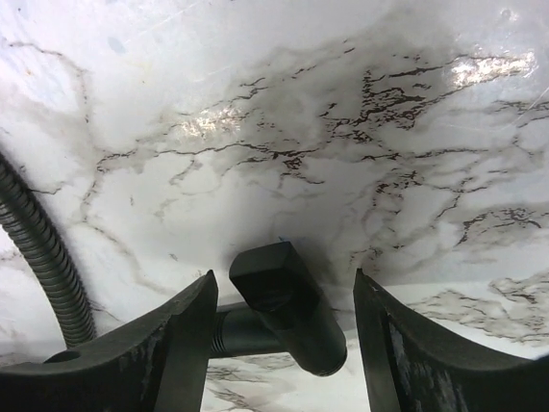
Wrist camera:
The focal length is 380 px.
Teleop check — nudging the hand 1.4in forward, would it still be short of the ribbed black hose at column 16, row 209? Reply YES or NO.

NO

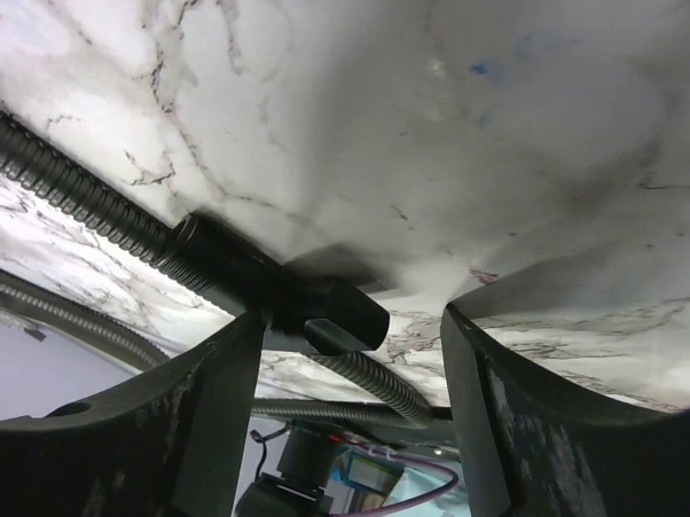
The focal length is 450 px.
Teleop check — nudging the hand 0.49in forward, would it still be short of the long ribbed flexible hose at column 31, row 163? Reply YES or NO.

YES

